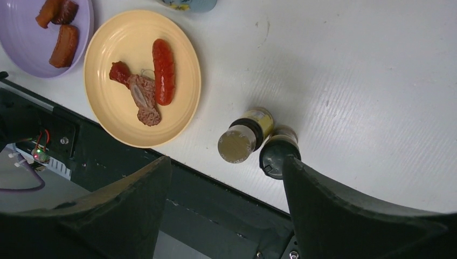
If only a small saucer is free to put one down on, which would fit on it more easily, the red sausage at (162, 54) or the yellow plate at (124, 38)?
the red sausage
When packing a bag, which of the red sausage or the yellow plate at (124, 38) is the less bulky item to fit in?
the red sausage
If a hook dragged the purple plate at (29, 40) horizontally until it reached the nearer side edge of the picture, would it move left or right?
left
Moving the purple plate at (29, 40) away from the photo's centre by pulling: which side is the puller on, right or left?
left
